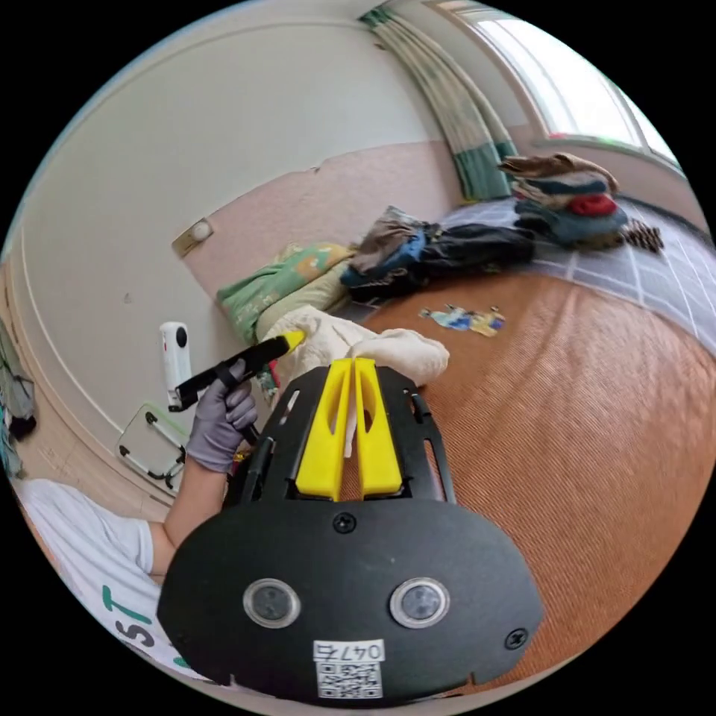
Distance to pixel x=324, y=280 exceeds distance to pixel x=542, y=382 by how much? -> approximately 23.1 in
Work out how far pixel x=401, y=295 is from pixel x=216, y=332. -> approximately 39.6 in
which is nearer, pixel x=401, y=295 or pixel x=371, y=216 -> pixel x=401, y=295
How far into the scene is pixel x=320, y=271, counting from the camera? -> approximately 34.0 in
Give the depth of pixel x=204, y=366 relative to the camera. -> approximately 40.7 in
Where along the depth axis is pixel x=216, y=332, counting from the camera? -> approximately 40.0 in
